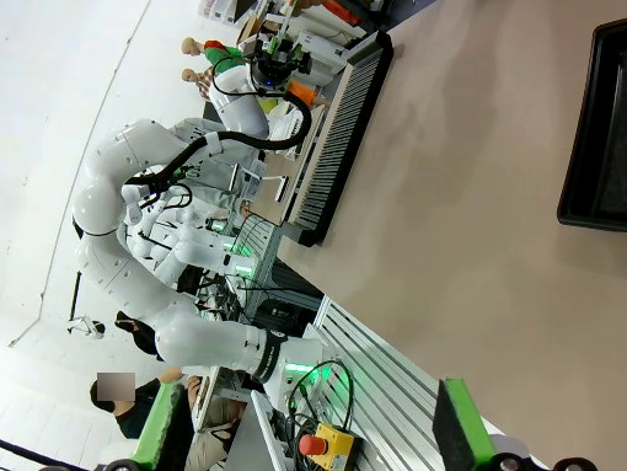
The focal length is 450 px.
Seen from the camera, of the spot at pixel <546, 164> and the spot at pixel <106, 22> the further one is the spot at pixel <106, 22>.
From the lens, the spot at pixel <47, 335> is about 4510 millimeters away.
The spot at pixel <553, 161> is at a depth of 369 millimeters.
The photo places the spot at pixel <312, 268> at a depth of 888 millimeters.
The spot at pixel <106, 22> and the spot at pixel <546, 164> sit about 5440 millimeters from each other.
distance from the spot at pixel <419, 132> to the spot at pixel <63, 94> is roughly 5122 millimeters
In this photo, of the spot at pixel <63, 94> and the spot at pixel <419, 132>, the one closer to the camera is the spot at pixel <419, 132>.
